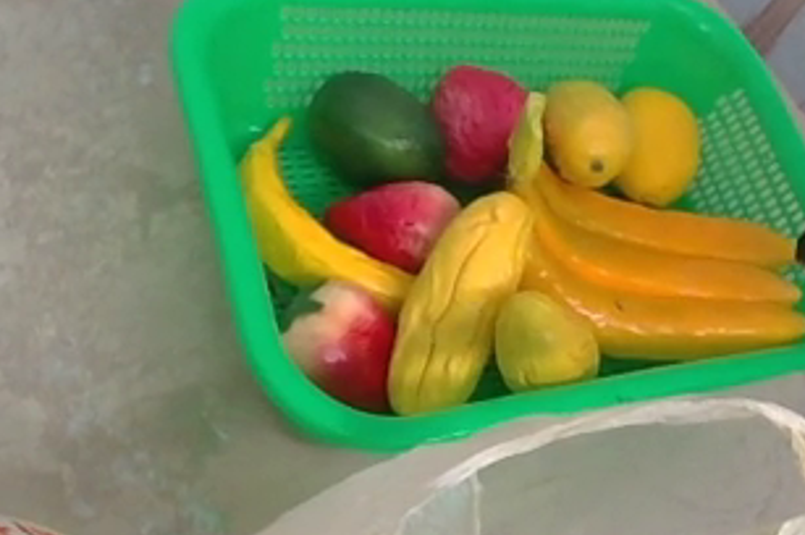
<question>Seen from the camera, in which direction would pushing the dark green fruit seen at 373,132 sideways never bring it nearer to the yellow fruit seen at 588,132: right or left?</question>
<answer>Left.</answer>
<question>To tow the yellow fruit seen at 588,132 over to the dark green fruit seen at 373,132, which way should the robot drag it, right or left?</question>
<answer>Left.</answer>
